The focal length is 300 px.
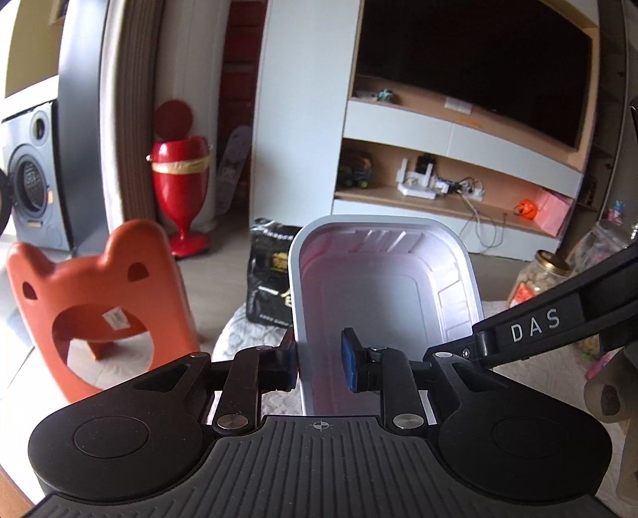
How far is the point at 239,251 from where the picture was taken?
57.82 inches

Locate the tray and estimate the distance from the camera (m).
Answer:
(382,286), 0.190 m

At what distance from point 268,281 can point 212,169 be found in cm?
128.7

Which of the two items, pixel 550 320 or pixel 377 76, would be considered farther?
pixel 377 76

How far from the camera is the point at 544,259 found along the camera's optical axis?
1.542 feet

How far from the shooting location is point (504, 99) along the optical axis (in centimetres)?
137.0

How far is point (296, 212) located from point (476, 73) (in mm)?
1382

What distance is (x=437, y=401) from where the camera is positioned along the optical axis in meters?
0.08

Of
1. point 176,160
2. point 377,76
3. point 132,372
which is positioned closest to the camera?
point 132,372

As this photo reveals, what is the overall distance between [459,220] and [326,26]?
133.2 centimetres

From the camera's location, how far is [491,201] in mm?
1915

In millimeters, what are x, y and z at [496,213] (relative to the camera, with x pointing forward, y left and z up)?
(1776, -1216, 338)

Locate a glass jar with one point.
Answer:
[542, 275]

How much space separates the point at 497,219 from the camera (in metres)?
1.69

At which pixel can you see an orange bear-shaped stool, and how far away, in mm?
(99,303), 353 mm

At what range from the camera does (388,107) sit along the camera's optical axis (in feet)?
4.44

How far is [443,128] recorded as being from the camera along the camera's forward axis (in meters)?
1.39

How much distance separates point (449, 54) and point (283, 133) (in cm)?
106.7

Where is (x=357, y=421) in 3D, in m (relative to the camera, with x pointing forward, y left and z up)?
(0.061, -0.009, -0.036)

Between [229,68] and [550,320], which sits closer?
[550,320]
